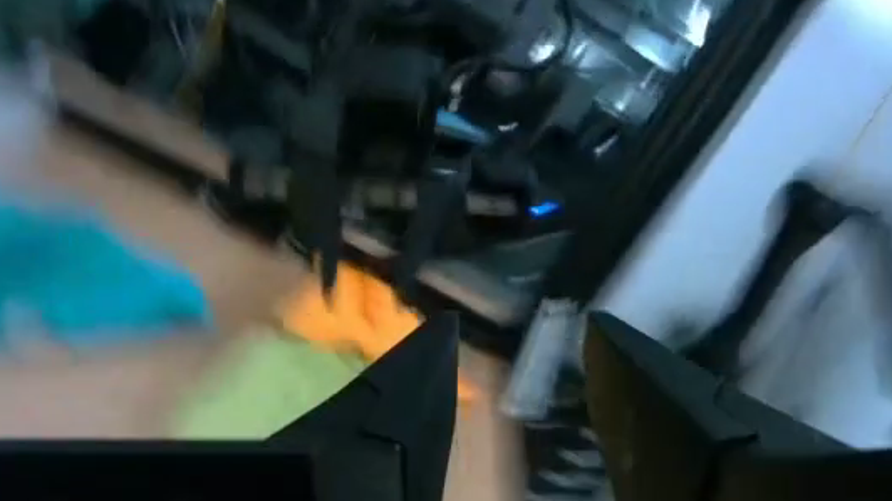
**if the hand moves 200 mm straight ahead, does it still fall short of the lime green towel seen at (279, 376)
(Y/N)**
Y

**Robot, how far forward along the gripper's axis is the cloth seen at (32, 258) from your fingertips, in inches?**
10.7 in

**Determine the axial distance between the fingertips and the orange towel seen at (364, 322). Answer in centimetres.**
37.0 cm

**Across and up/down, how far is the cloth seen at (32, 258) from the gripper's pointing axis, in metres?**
0.339 m left and 0.090 m down

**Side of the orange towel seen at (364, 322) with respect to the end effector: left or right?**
Left

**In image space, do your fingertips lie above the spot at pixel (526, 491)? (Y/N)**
Y

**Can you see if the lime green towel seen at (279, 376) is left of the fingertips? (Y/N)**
Y

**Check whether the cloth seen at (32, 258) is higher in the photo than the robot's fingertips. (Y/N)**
Y

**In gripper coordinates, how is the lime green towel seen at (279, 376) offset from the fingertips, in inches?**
6.4 in left, 7.2 in down and 10.3 in forward

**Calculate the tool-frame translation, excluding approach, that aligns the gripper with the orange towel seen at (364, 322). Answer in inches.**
4.7 in left and 7.6 in down

